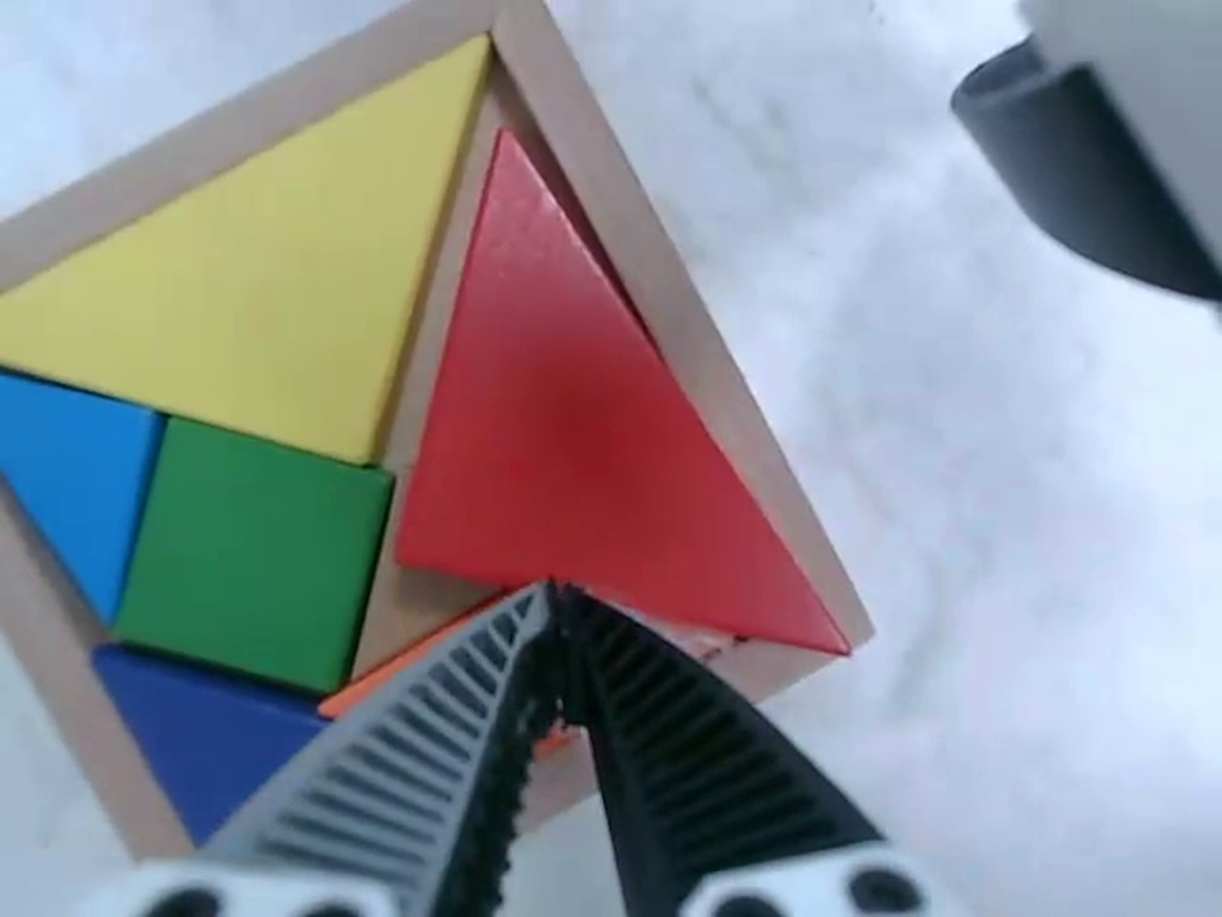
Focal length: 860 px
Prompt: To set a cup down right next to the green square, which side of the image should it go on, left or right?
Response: Left

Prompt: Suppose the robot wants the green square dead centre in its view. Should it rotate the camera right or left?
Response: Left

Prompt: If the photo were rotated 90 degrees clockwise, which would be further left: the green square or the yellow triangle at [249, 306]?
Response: The green square

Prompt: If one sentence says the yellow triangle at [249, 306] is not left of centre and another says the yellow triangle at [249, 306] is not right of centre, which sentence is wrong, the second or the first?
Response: The first

